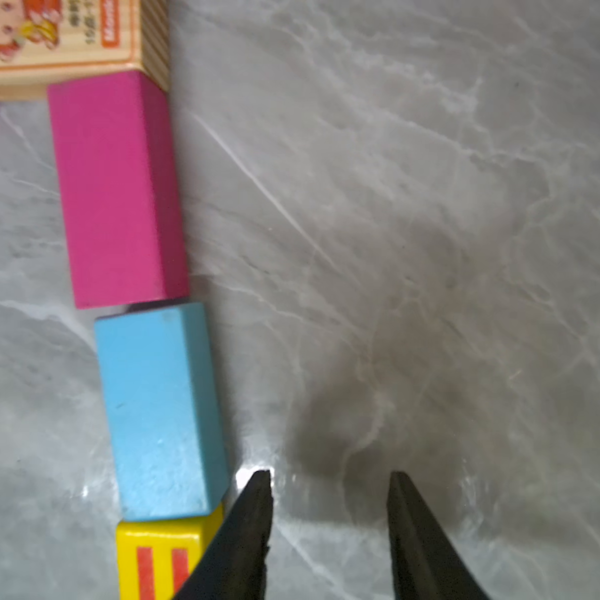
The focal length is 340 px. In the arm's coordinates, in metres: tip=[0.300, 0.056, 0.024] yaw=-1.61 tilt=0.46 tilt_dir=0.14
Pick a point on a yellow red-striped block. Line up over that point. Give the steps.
Yellow red-striped block: pixel (161, 548)
Going straight down, the gripper lands at: (336, 465)
Error right in the picture ~ -0.051 m
Error up in the picture ~ -0.020 m
Picture right, in the arm's axes = (cos(yaw), sin(yaw)) = (cos(-1.61), sin(-1.61)) = (-0.039, -0.999)
Picture up, in the arm's axes = (-sin(yaw), cos(yaw)) = (0.999, -0.039)
Move = error right * picture right + error up * picture up = -0.051 * (-0.039, -0.999) + (-0.020) * (0.999, -0.039) = (-0.018, 0.052) m
New position = tip + move = (0.300, 0.056) + (-0.018, 0.052) = (0.282, 0.108) m
Length of the move = sqrt((-0.018)**2 + 0.052**2) = 0.055 m
Lined up to begin with (within 0.02 m)? 0.055 >= 0.02, so no
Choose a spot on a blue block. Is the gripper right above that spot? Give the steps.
Blue block: pixel (155, 344)
Going straight down, the gripper lands at: (336, 465)
Error right in the picture ~ -0.053 m
Error up in the picture ~ 0.038 m
Picture right, in the arm's axes = (cos(yaw), sin(yaw)) = (cos(-1.61), sin(-1.61)) = (-0.039, -0.999)
Picture up, in the arm's axes = (-sin(yaw), cos(yaw)) = (0.999, -0.039)
Move = error right * picture right + error up * picture up = -0.053 * (-0.039, -0.999) + 0.038 * (0.999, -0.039) = (0.040, 0.051) m
New position = tip + move = (0.300, 0.056) + (0.040, 0.051) = (0.340, 0.107) m
Length of the move = sqrt(0.040**2 + 0.051**2) = 0.065 m
Lined up (within 0.02 m)? 0.065 >= 0.02, so no
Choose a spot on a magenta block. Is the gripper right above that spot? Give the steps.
Magenta block: pixel (108, 113)
Going straight down, the gripper lands at: (336, 465)
Error right in the picture ~ -0.063 m
Error up in the picture ~ 0.099 m
Picture right, in the arm's axes = (cos(yaw), sin(yaw)) = (cos(-1.61), sin(-1.61)) = (-0.039, -0.999)
Picture up, in the arm's axes = (-sin(yaw), cos(yaw)) = (0.999, -0.039)
Move = error right * picture right + error up * picture up = -0.063 * (-0.039, -0.999) + 0.099 * (0.999, -0.039) = (0.101, 0.059) m
New position = tip + move = (0.300, 0.056) + (0.101, 0.059) = (0.401, 0.115) m
Length of the move = sqrt(0.101**2 + 0.059**2) = 0.117 m
Lined up (within 0.02 m)? 0.117 >= 0.02, so no
